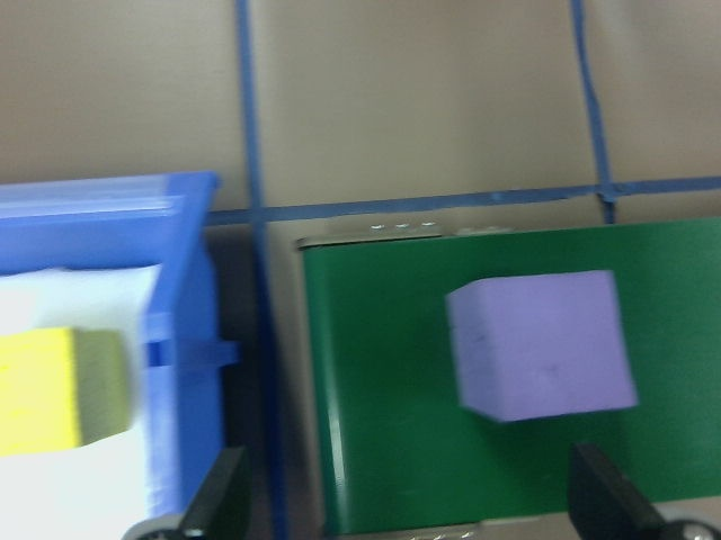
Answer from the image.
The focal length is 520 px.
Input: Which horizontal direction in the camera image points from the purple foam-looking cube near (539,349) toward the yellow cube near (63,376): right or left?
Output: Left
Input: Drag the yellow cube near (63,376) horizontally toward the nearest side edge of the frame. Which of its sides is at the back, left or right?
Output: Right
Input: If the blue rectangular plastic bin near (136,222) had to be moved to sit on the centre marker, should it go left or right?
Output: Right
Input: Suppose the purple foam-looking cube near (539,349) gets flicked horizontally so it leaves the picture as soon as possible. Does it go left or right?
Output: Right
